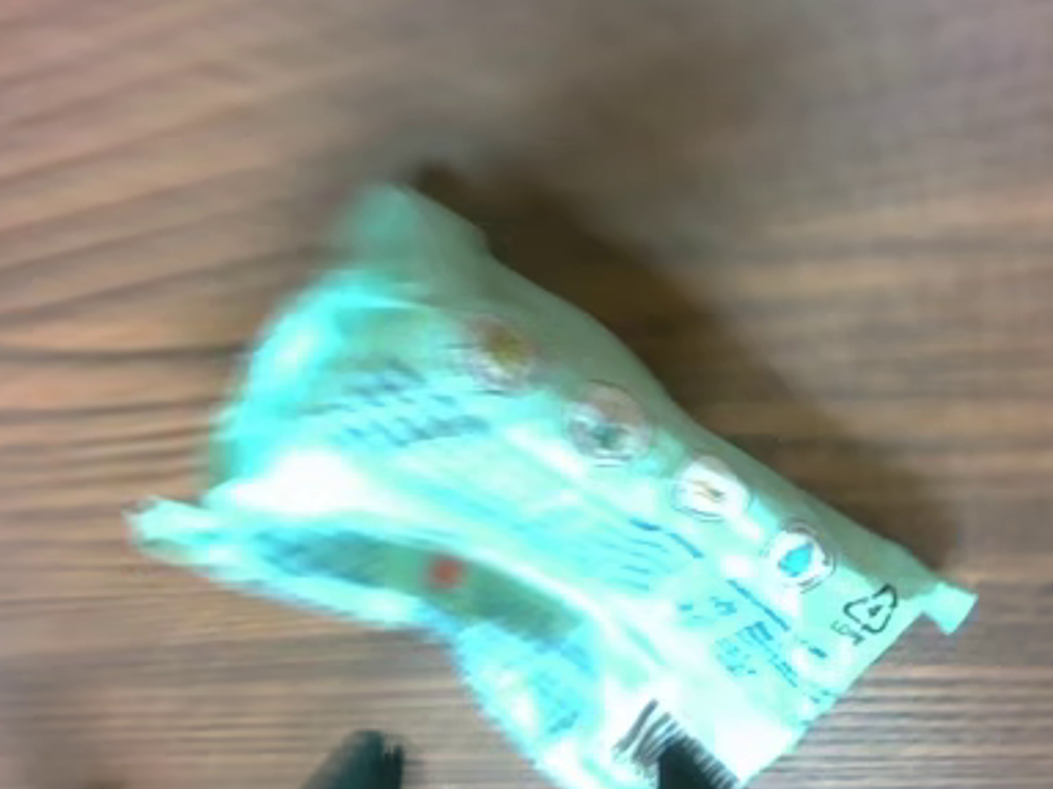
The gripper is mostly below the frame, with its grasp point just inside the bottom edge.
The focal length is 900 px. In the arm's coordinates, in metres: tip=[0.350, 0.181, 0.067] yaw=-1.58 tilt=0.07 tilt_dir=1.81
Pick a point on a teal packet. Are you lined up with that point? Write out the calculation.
Teal packet: at (534, 553)
Spot straight below the gripper: (573, 551)
Offset right in the image ~ -0.006 m
Offset up in the image ~ -0.001 m
Image right, in the arm's axes = (cos(yaw), sin(yaw)) = (cos(-1.58), sin(-1.58)) = (-0.009, -1.000)
Image up, in the arm's axes = (-sin(yaw), cos(yaw)) = (1.000, -0.009)
Move = offset right * image right + offset up * image up = -0.006 * (-0.009, -1.000) + (-0.001) * (1.000, -0.009) = (-0.001, 0.006) m
Target = tip + move = (0.350, 0.181) + (-0.001, 0.006) = (0.349, 0.187) m
Length of the move = sqrt((-0.001)**2 + 0.006**2) = 0.006 m
Lined up (within 0.02 m)? 0.006 < 0.02, so yes
